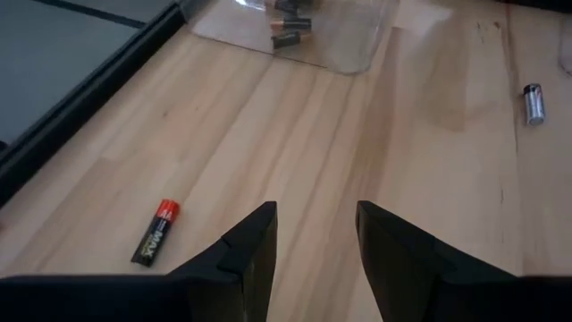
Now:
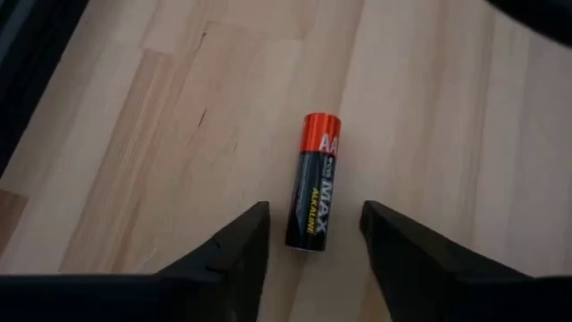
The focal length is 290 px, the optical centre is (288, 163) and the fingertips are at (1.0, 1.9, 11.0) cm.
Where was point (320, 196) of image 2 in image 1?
[152, 238]
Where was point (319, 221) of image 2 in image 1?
[148, 250]
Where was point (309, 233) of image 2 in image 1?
[141, 255]
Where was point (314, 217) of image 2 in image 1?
[146, 248]
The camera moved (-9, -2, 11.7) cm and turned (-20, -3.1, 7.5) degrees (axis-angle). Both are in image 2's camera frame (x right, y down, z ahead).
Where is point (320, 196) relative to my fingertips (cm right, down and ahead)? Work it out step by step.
Match in image 1: (152, 238)
Lens distortion: small
With the camera's turn undone = (152, 238) rotated by (20, 3.1, -7.5) degrees = (179, 150)
Shift in x = 179 - 320 = -141 px
Pixels from centre = 179 - 288 = -109 px
Depth = (focal length × move right - pixels from centre × move ahead) / shift = (290 × (-9) - (-109) × 11.7) / (-141) = (-2610 - (-1275.3)) / (-141) = -1334.7 / (-141) = 9.5 cm
Right of the camera = (x - centre x) × depth / focal length = (320 - 288) × 9.5 / 290 = 1.0 cm
Down from the camera = (y - centre y) × depth / focal length = (196 - 163) × 9.5 / 290 = 1.1 cm
From the fingertips = (right, down, depth) - fingertips = (1.0, 1.1, 9.5) - (1.0, 1.9, 11.0) = (0.0, -0.8, -1.5) cm
Would closing now pinch that exact spot? maybe
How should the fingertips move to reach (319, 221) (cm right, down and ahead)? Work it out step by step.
Match in image 1: (148, 250)
Lens distortion: small
With the camera's turn undone = (148, 250) rotated by (20, 3.1, -7.5) degrees = (178, 161)
Shift in x = 178 - 319 = -141 px
Pixels from centre = 178 - 288 = -110 px
Depth = (focal length × move right - pixels from centre × move ahead) / shift = (290 × (-9) - (-110) × 11.7) / (-141) = (-2610 - (-1287)) / (-141) = -1323 / (-141) = 9.4 cm
Right of the camera = (x - centre x) × depth / focal length = (319 - 288) × 9.4 / 290 = 1.0 cm
Down from the camera = (y - centre y) × depth / focal length = (221 - 163) × 9.4 / 290 = 1.9 cm
From the fingertips = (right, down, depth) - fingertips = (1.0, 1.9, 9.4) - (1.0, 1.9, 11.0) = (0.0, 0.0, -1.6) cm
Would closing now pinch that exact spot? yes
